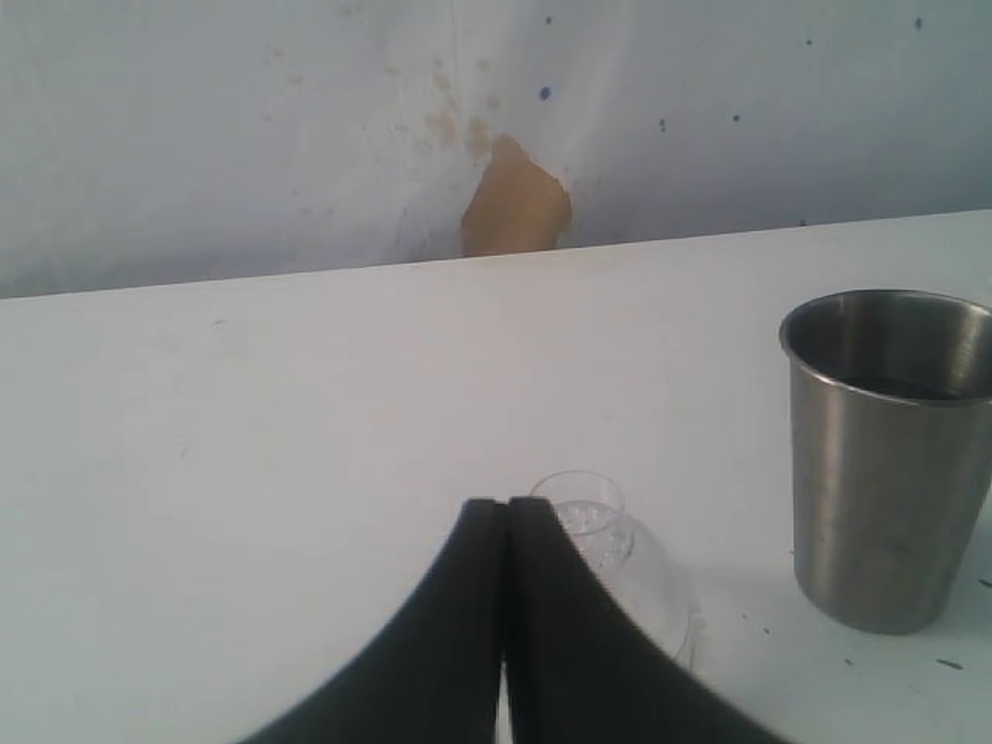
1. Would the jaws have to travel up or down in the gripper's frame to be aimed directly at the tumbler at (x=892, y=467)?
Move down.
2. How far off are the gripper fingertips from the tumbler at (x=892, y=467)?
It's 210 millimetres.
